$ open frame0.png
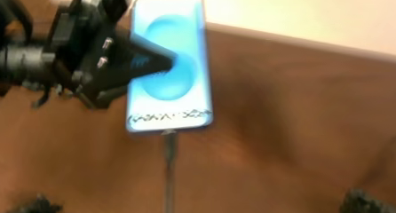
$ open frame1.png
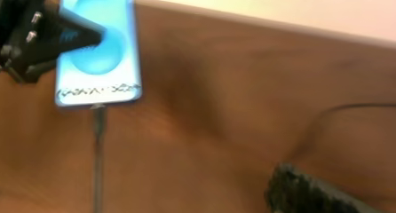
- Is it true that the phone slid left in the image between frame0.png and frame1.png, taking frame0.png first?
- Yes.
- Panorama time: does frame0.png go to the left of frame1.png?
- Yes.
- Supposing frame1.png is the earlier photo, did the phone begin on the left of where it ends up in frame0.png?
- Yes.
